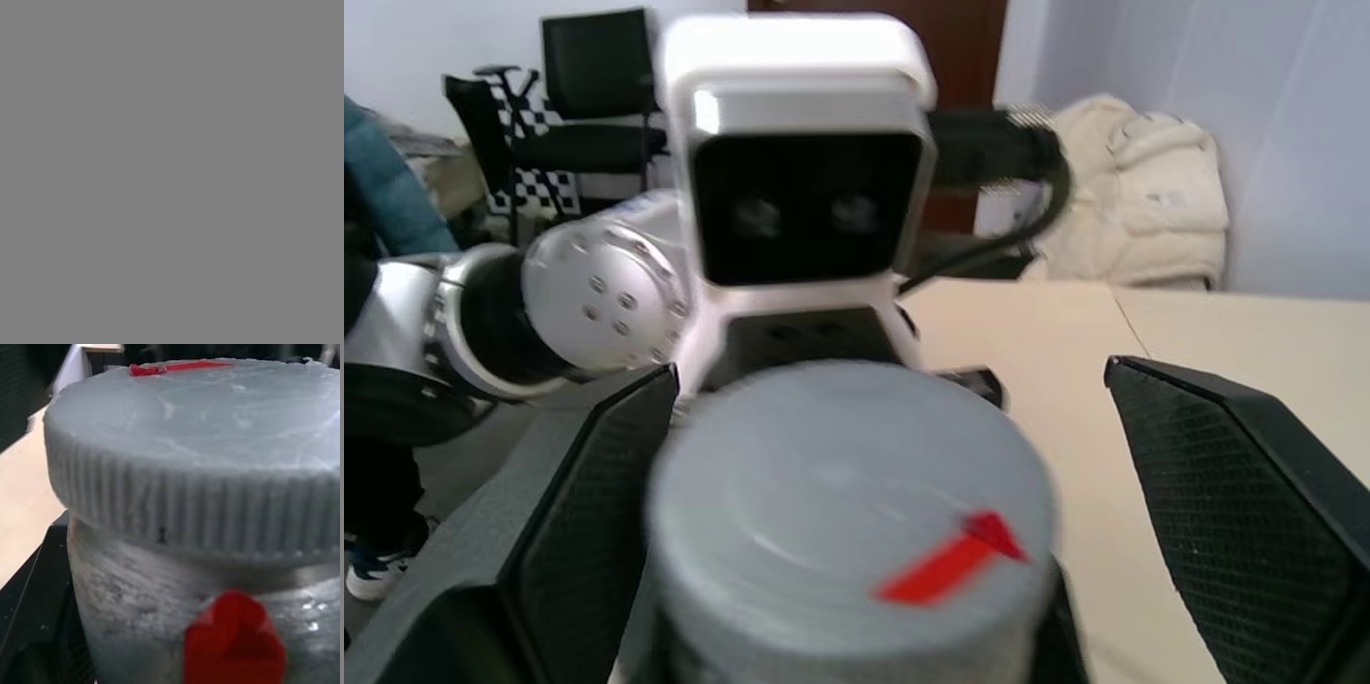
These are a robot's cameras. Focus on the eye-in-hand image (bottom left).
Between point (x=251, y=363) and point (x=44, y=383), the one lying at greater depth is point (x=44, y=383).
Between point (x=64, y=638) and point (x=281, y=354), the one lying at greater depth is point (x=281, y=354).
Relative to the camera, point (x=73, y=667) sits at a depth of 64 mm.
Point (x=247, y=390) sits 61 mm from the camera.
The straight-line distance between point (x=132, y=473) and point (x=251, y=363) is 34 mm.
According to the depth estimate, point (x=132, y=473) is 53 mm from the camera.
